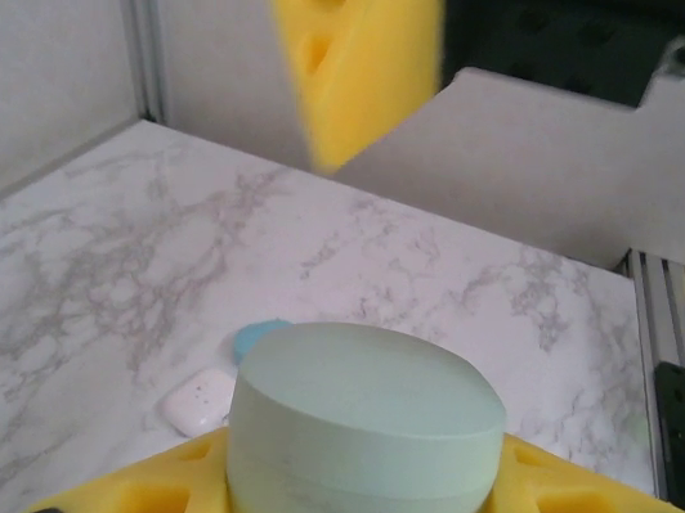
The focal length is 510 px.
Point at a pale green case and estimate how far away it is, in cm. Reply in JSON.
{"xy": [365, 450], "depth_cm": 6.0}
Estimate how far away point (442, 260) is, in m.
0.595
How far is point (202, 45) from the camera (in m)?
0.703
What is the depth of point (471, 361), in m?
0.486
